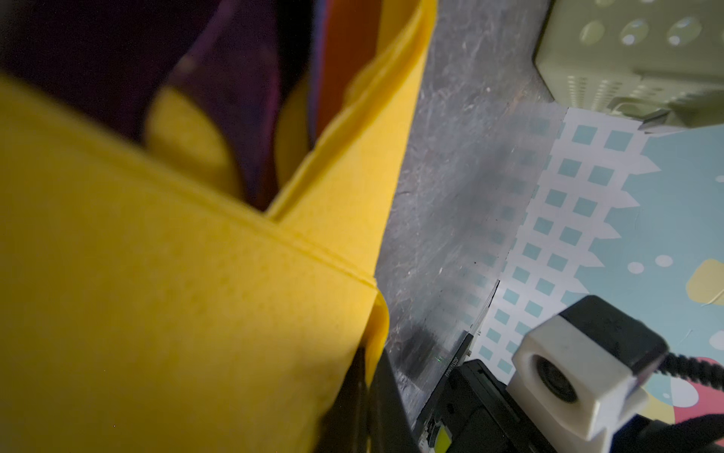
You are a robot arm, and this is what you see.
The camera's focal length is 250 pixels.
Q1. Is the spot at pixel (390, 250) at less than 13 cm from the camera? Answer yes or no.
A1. yes

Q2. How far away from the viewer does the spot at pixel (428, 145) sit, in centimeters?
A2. roughly 8.3 cm

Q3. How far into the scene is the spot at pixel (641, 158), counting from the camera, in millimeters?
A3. roughly 440 mm

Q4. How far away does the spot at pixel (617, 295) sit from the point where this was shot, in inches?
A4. roughly 19.4 in

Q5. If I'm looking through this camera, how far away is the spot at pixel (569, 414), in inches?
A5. roughly 4.0 in

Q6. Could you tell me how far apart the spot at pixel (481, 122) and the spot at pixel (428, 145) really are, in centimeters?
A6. roughly 4.9 cm

